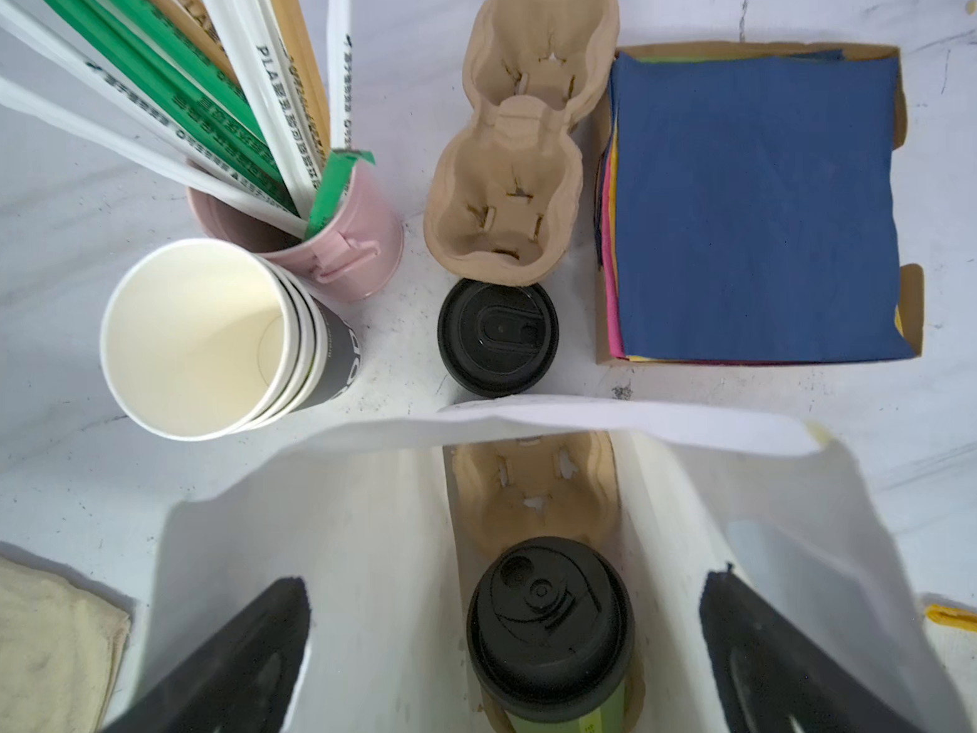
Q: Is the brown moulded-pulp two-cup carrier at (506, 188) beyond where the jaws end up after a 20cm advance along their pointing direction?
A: yes
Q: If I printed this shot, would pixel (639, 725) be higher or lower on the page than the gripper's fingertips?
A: lower
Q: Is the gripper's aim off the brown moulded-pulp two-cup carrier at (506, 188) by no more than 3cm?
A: no
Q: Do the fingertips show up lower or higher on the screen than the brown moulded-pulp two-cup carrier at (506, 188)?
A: lower
